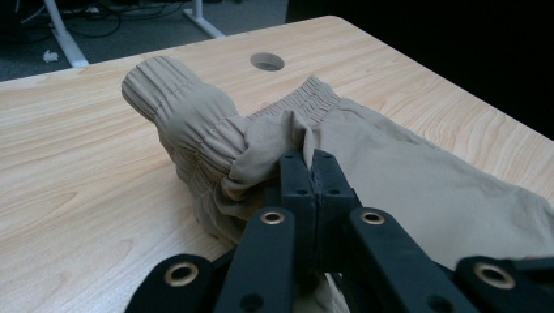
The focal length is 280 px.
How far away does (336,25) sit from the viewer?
0.54 meters

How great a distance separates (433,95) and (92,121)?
0.45 meters

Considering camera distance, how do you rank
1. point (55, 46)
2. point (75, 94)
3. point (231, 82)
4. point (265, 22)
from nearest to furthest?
1. point (75, 94)
2. point (231, 82)
3. point (55, 46)
4. point (265, 22)

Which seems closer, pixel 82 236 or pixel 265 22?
pixel 82 236

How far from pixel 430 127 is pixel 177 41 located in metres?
1.63

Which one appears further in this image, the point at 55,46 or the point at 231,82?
the point at 55,46

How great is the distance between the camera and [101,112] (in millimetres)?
287

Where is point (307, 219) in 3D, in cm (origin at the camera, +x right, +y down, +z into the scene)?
(0.9, 1.8, 8.1)

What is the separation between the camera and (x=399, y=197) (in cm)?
25.4

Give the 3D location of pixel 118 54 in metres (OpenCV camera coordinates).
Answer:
(-0.826, -0.535, 1.463)

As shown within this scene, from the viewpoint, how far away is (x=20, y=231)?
0.654 ft

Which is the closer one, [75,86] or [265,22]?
[75,86]

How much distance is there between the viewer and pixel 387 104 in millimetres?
389

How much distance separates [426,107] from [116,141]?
0.39 meters

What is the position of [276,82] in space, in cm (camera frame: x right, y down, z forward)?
(-0.1, -9.9, 37.8)

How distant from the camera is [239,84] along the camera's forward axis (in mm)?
362

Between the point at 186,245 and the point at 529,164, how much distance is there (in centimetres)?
41.5

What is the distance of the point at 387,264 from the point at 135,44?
5.926 ft

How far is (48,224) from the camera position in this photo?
20.5cm

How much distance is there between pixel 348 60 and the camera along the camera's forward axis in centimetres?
45.5

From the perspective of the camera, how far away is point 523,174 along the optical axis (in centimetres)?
34.0

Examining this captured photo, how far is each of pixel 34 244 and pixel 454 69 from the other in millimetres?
797

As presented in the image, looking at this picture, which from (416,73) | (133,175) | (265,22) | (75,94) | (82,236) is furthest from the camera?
(265,22)
